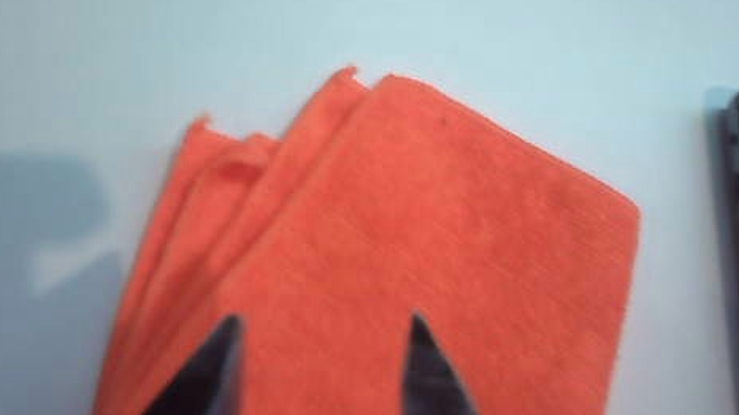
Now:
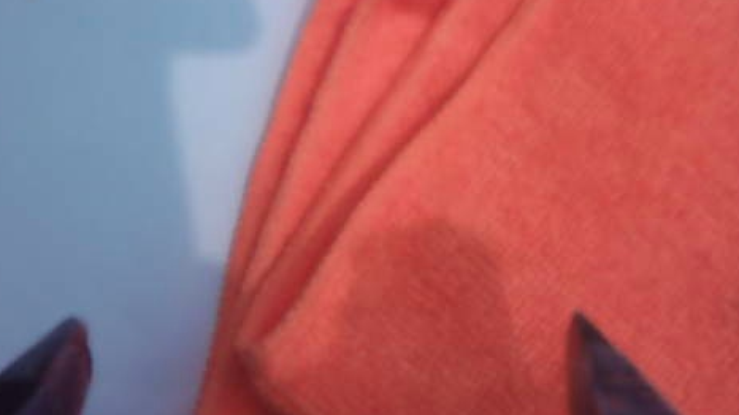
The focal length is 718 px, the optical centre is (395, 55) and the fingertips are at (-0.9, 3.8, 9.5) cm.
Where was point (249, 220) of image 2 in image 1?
[118, 336]
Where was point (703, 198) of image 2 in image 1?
[421, 297]
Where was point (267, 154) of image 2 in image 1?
[132, 287]
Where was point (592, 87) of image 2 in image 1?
[351, 227]
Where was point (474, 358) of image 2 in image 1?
out of view
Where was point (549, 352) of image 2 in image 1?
[319, 412]
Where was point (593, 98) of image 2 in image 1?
[352, 234]
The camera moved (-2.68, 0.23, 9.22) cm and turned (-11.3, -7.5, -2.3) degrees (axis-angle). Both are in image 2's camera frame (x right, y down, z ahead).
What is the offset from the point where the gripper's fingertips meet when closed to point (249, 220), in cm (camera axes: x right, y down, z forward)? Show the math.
Same point in image 1: (118, 336)
Lens distortion: small
Corrected for the turn = (118, 336) rotated by (11.3, 7.5, 2.3) degrees = (226, 166)
Disparity in y = 166 − 220 = -54 px
Pixels from centre = 166 − 55 = 111 px
Depth = (focal length × move down − pixels from centre × move ahead) / disparity = (718 × 0.23 − 111 × 9.22) / (-54) = (165.14 − 1023.42) / (-54) = -858.28 / (-54) = 15.9 cm
Right of the camera = (x − centre x) × depth / focal length = (249 − 395) × 15.9 / 718 = -3.2 cm
Down from the camera = (y − centre y) × depth / focal length = (220 − 55) × 15.9 / 718 = 3.7 cm
Offset = (right, down, depth) − fingertips = (-3.2, 3.7, 15.9) − (-0.9, 3.8, 9.5) = (-2.3, -0.1, 6.4) cm
Would closing now pinch that exact spot? no
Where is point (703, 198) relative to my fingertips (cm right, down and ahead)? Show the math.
Same point in image 1: (421, 297)
Lens distortion: small
Corrected for the turn = (421, 297) rotated by (11.3, 7.5, 2.3) degrees = (506, 152)
Disparity in x = 506 − 703 = -197 px
Pixels from centre = 506 − 395 = 111 px
Depth = (focal length × move right − pixels from centre × move ahead) / disparity = (718 × (-2.68) − 111 × 9.22) / (-197) = (-1924.24 − 1023.42) / (-197) = -2947.66 / (-197) = 15.0 cm
Right of the camera = (x − centre x) × depth / focal length = (703 − 395) × 15.0 / 718 = 6.4 cm
Down from the camera = (y − centre y) × depth / focal length = (198 − 55) × 15.0 / 718 = 3.0 cm
Offset = (right, down, depth) − fingertips = (6.4, 3.0, 15.0) − (-0.9, 3.8, 9.5) = (7.3, -0.8, 5.5) cm
Would closing now pinch that exact spot? no
